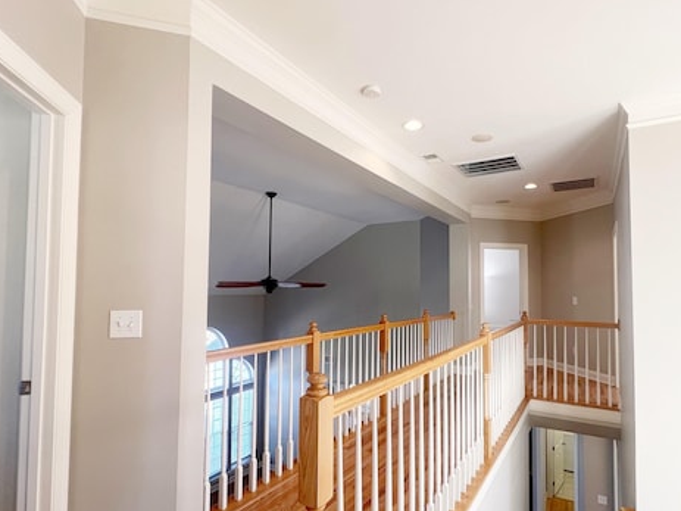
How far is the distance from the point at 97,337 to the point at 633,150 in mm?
3417

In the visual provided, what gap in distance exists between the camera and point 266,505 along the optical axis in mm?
2183

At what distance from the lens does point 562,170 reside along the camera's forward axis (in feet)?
12.8

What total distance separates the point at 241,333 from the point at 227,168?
14.1 feet

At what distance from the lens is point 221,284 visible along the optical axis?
482 centimetres

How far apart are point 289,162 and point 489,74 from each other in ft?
7.10

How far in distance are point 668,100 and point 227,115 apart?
294 centimetres

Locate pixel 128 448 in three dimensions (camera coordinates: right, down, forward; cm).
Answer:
(-86, 81, 165)

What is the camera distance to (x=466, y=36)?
80.7 inches

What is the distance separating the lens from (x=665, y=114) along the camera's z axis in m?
2.45

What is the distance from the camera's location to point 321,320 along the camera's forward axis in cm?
737

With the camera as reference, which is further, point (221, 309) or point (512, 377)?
point (221, 309)

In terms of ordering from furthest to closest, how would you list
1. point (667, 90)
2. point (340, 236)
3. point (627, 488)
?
point (340, 236), point (627, 488), point (667, 90)

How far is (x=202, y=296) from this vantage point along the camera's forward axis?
72.7 inches

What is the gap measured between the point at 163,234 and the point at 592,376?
5181 millimetres

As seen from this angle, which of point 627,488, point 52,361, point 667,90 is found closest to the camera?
point 52,361

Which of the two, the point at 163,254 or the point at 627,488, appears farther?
the point at 627,488

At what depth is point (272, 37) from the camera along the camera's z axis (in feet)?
7.20

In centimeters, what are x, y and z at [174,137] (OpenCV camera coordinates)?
(-71, -51, 183)

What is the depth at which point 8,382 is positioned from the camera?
1.64 metres

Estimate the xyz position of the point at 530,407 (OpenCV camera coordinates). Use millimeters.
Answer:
(2196, 1749, 3998)

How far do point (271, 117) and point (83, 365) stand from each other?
1.57 m

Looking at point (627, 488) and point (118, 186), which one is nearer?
point (118, 186)
